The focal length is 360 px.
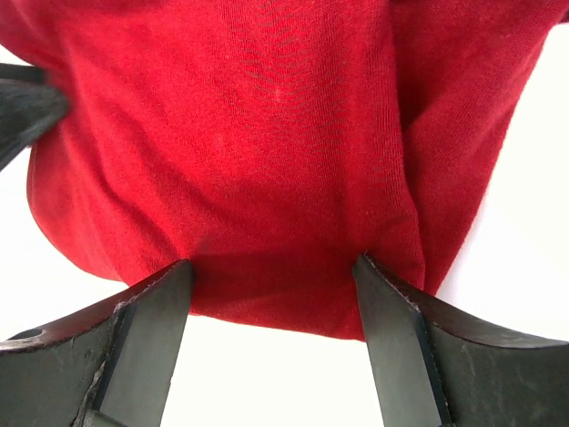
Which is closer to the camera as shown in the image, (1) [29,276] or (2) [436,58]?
(2) [436,58]

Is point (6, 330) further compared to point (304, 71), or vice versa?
point (6, 330)

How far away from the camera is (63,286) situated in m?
0.329

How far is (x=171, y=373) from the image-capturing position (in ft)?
0.395

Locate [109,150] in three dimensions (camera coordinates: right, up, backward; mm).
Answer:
(-79, 28, -162)

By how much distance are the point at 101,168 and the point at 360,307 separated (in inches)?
5.20

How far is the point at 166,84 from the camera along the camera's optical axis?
148mm

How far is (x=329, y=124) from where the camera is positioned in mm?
124

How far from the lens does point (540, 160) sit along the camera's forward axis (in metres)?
0.111

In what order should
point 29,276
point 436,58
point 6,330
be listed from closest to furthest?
1. point 436,58
2. point 29,276
3. point 6,330

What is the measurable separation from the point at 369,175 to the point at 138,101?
0.103 metres

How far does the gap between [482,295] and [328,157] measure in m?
0.078

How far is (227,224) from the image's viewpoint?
5.69 inches

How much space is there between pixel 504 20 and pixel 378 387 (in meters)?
0.117

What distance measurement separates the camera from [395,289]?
10.2 cm

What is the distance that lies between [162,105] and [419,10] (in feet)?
0.336

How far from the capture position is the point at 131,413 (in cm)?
9.0

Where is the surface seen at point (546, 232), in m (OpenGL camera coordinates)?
(0.086, -0.006, -0.116)

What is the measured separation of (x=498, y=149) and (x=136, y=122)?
0.141 m

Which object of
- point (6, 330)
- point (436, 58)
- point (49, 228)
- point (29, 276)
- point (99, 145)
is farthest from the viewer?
point (6, 330)

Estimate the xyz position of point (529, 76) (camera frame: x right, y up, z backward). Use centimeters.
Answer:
(7.3, 4.1, -10.6)

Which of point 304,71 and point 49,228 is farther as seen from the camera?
point 49,228

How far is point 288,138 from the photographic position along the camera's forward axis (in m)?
0.130
